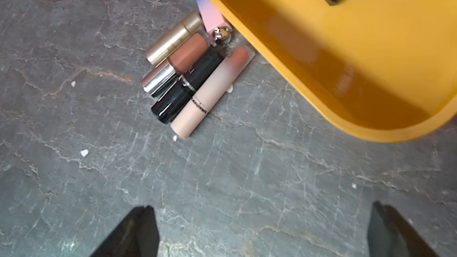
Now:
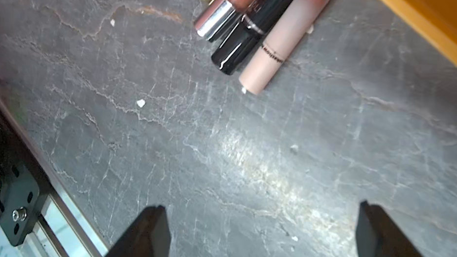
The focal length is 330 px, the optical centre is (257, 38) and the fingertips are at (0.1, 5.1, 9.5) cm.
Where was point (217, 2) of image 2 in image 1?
[161, 66]
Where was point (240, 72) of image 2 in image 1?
[173, 121]
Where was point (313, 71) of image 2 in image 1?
[229, 121]
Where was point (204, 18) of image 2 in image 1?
[150, 77]
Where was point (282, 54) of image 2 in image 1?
[206, 105]
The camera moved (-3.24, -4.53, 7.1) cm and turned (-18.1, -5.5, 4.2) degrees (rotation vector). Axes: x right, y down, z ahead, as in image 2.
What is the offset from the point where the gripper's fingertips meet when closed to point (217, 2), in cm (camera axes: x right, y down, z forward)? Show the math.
Match in image 1: (161, 66)
Lens distortion: small, but non-square pixels can throw off triangulation
Depth by eye ~ 23.8 cm
Right of the camera ~ -3.0 cm
Down from the camera ~ -2.4 cm
Offset = (right, down, depth) - fingertips = (-3.0, -2.4, 23.8) - (0.1, 5.1, 9.5) = (-3.1, -7.5, 14.3) cm
Between the fingers? no
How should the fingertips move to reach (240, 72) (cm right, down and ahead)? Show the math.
Match in image 1: (173, 121)
Lens distortion: small, but non-square pixels can throw off triangulation
Depth by eye ~ 24.6 cm
Right of the camera ~ -1.3 cm
Down from the camera ~ 2.3 cm
Offset = (right, down, depth) - fingertips = (-1.3, 2.3, 24.6) - (0.1, 5.1, 9.5) = (-1.4, -2.8, 15.1) cm
Between the fingers? no
